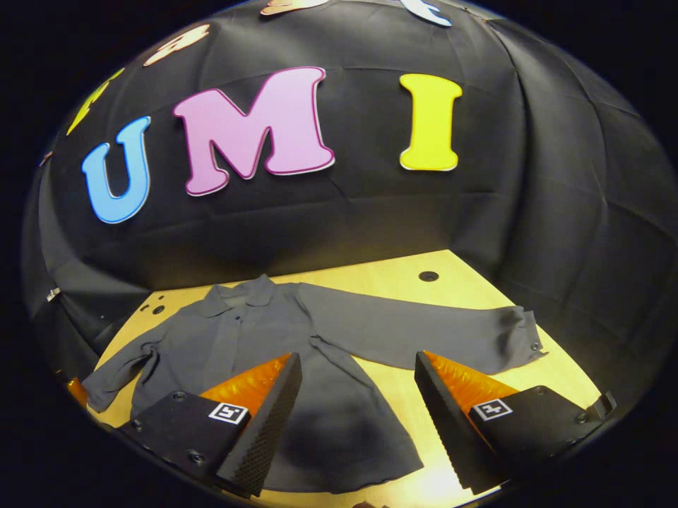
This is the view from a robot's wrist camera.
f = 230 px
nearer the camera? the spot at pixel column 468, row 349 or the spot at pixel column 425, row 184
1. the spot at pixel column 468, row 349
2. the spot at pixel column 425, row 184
1.
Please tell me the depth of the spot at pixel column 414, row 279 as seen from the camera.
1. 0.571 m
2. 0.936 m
1.
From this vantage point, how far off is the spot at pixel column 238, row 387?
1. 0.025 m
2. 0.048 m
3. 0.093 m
3.
